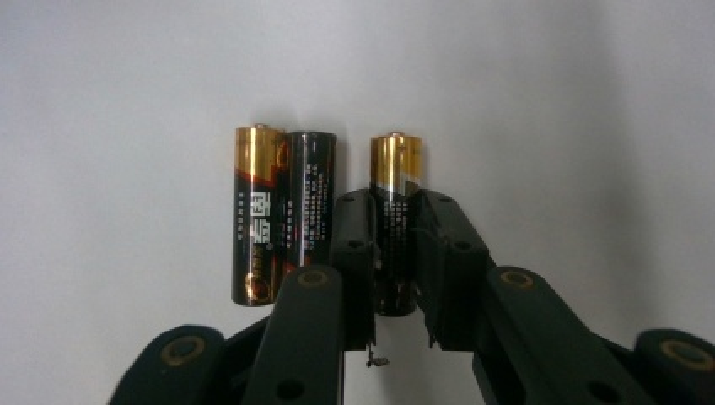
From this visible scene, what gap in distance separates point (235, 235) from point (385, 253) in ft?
0.138

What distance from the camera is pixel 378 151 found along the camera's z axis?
3.60 inches

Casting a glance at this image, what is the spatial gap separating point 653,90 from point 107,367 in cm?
19.0

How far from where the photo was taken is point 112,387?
0.119 m

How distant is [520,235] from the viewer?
112 millimetres

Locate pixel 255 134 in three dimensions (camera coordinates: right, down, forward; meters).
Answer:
(-0.027, -0.018, 0.098)

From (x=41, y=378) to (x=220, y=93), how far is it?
0.110 meters

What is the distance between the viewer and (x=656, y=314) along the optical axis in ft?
0.369

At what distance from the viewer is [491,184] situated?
0.363ft

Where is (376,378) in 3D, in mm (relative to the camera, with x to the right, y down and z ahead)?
(6, 57, 117)

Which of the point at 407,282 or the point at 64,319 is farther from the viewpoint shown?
the point at 64,319

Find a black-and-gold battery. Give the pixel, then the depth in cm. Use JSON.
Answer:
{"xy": [393, 228], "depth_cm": 8.8}

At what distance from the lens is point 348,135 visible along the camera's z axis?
0.111m

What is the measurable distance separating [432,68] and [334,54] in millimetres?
29

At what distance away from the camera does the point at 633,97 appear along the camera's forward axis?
107 mm

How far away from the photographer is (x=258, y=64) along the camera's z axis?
0.110 m

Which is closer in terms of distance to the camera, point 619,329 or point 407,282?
point 407,282
